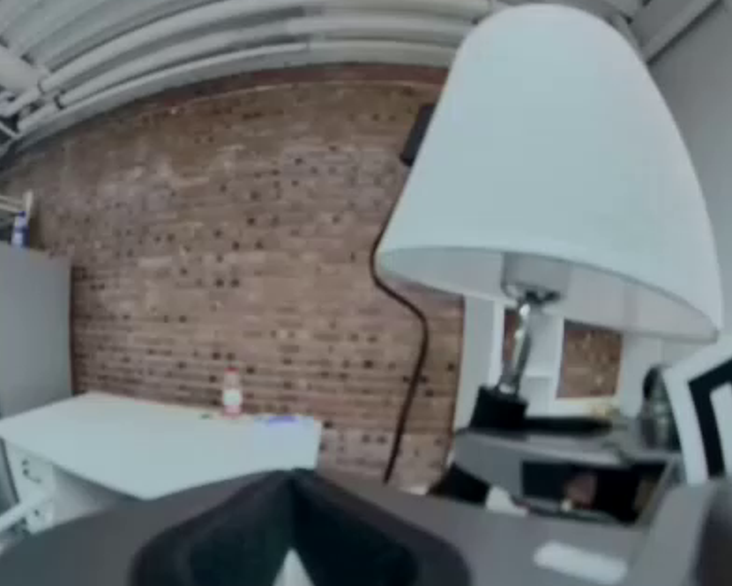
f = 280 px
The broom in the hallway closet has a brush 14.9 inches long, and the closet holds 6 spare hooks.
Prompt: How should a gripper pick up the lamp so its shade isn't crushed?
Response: Grip it by the stem or base rather than the shade, and keep it upright.

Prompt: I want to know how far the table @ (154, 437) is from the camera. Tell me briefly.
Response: The scene depth at the table @ (154, 437) is 68.5 centimetres.

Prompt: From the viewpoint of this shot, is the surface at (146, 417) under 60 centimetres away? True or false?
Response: False

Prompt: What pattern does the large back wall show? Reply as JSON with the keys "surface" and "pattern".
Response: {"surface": "back wall", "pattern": "brick"}

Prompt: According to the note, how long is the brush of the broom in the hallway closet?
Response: 14.9 inches

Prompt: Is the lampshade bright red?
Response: No, it's white.

